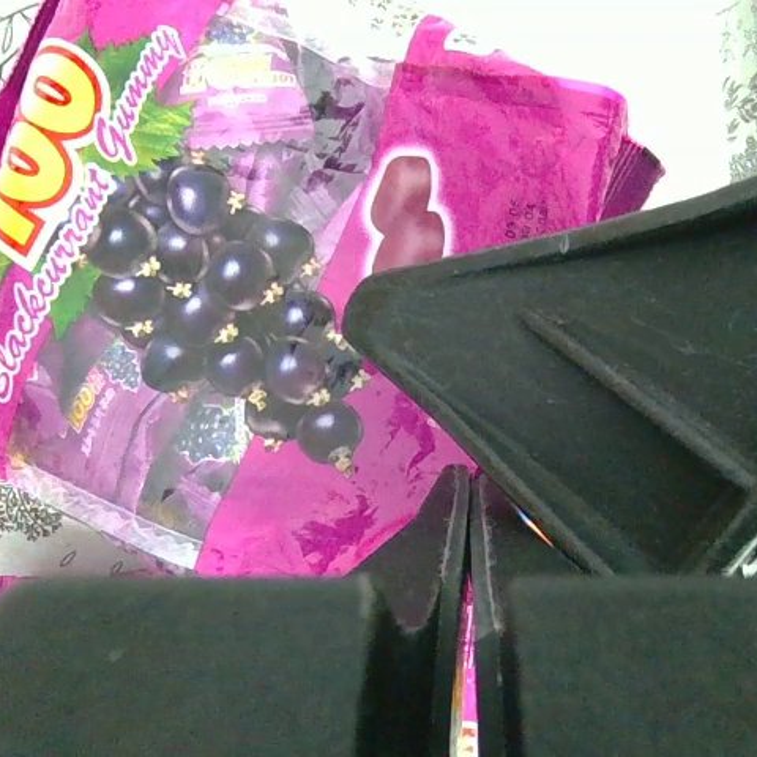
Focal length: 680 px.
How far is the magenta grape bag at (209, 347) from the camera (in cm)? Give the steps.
Real size ≈ 13.0 cm
Edge pixels: (106, 534), (371, 57)
Apparent size = sqrt((371 - 106)^2 + (534 - 57)^2) = 546 px
Distance = focal length * real size / apparent size = 680 * 13.0 / 546 = 16.2 cm
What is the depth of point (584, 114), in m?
0.147
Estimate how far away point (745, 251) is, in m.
0.097
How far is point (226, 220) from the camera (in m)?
0.158
